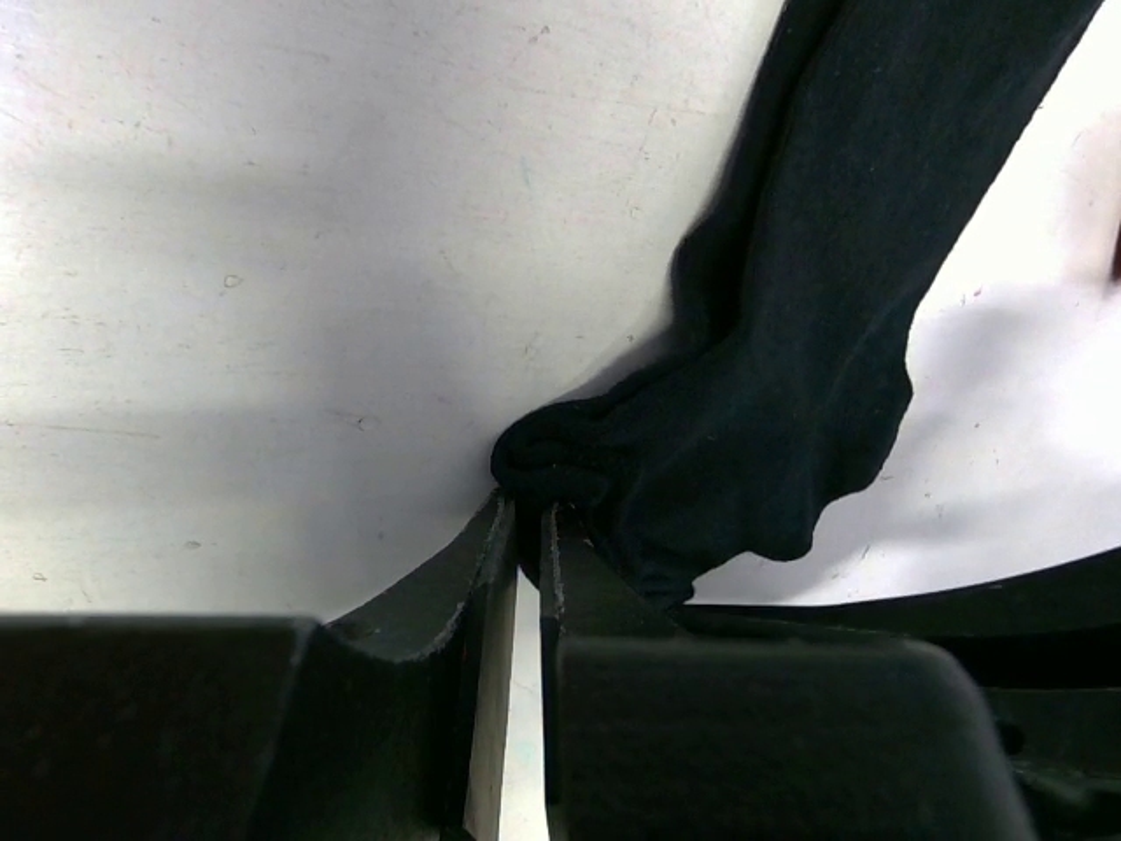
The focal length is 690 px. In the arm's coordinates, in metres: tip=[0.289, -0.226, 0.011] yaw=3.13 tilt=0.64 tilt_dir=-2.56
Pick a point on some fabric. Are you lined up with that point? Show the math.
Fabric: pixel (888, 109)
Spot straight below the gripper: (530, 506)
Gap right in the picture ≈ 0.087 m
Gap up in the picture ≈ 0.075 m
Picture right, in the arm's axes = (cos(yaw), sin(yaw)) = (cos(3.13), sin(3.13)) = (-1.000, 0.012)
Picture up, in the arm's axes = (-sin(yaw), cos(yaw)) = (-0.012, -1.000)
Move = gap right × picture right + gap up × picture up = 0.087 × (-1.000, 0.012) + 0.075 × (-0.012, -1.000) = (-0.088, -0.074) m
Target = tip + move = (0.289, -0.226) + (-0.088, -0.074) = (0.201, -0.300) m
Distance to move = √((-0.088)² + (-0.074)²) = 0.115 m
Lined up (within 0.02 m)? 0.115 ≥ 0.02, so no
